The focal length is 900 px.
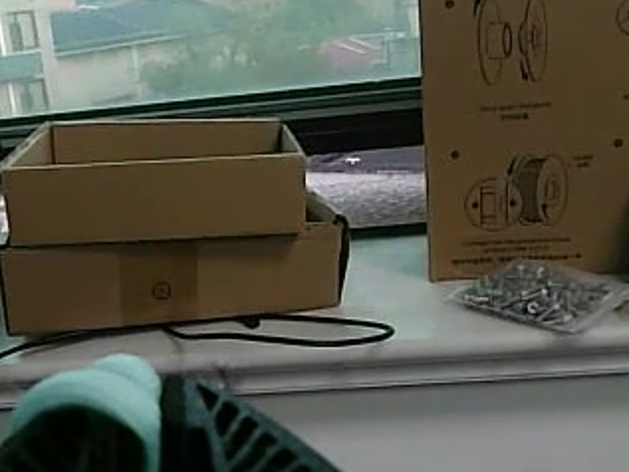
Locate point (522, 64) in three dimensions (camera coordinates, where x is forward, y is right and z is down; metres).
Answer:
(0.561, 0.123, -0.102)

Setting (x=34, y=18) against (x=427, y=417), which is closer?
(x=427, y=417)

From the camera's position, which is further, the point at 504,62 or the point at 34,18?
the point at 34,18

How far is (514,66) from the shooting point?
562 millimetres

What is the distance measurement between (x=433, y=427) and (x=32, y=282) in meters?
0.246

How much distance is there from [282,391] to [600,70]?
267mm

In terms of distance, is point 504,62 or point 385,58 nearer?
point 504,62

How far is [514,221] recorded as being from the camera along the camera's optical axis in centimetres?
59.3

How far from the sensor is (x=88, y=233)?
1.705 feet

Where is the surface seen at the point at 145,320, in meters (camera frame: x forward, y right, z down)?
(0.553, -0.105, 0.053)

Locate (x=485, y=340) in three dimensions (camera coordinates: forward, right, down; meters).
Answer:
(0.518, 0.094, 0.058)

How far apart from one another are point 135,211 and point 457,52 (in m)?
0.215

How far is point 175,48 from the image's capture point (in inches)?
35.36

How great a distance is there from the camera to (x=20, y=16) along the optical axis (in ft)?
2.839

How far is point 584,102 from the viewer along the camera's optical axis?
1.864ft

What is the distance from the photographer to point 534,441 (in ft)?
1.662

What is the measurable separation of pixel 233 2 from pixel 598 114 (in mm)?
432

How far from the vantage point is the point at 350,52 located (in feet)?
3.017

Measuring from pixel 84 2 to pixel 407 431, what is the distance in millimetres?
567

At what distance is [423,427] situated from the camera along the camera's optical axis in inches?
20.00

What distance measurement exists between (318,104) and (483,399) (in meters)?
0.425
